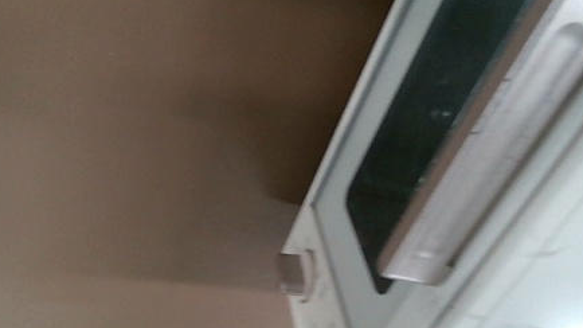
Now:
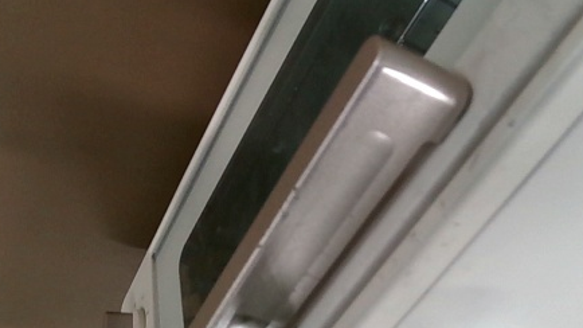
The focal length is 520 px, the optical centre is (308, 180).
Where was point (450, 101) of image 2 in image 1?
out of view
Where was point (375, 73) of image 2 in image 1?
out of view
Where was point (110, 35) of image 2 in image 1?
[273, 9]
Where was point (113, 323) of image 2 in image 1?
[286, 261]
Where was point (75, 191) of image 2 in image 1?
[242, 152]
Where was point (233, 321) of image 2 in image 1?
[446, 203]
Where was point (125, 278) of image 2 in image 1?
[280, 232]
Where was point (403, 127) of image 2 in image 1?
out of view
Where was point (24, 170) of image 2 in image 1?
[202, 135]
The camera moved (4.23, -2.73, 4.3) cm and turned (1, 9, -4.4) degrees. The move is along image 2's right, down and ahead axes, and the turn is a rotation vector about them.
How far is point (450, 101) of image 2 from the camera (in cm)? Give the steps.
In image 1: out of view, so can't triangulate
Depth ≈ 12.3 cm
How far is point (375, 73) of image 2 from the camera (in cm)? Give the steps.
In image 1: out of view, so can't triangulate
Depth ≈ 11.7 cm
